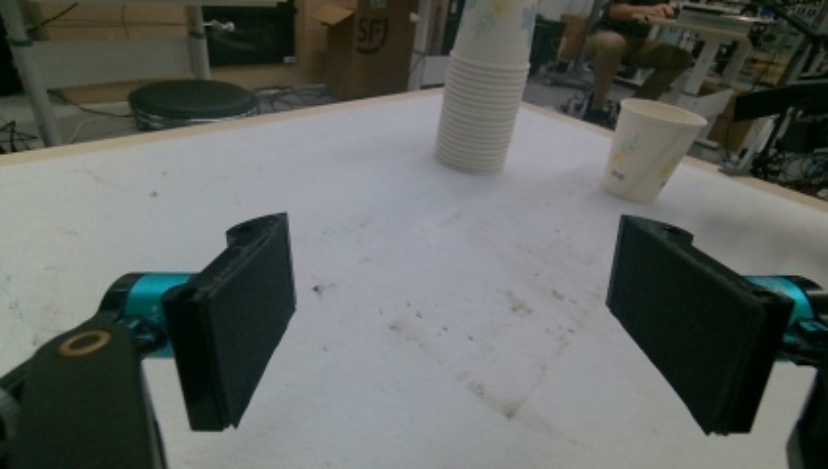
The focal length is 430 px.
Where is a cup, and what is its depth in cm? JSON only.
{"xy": [659, 127], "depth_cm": 36.2}
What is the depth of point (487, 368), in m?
0.21
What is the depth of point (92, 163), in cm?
32.6
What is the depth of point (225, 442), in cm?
15.9
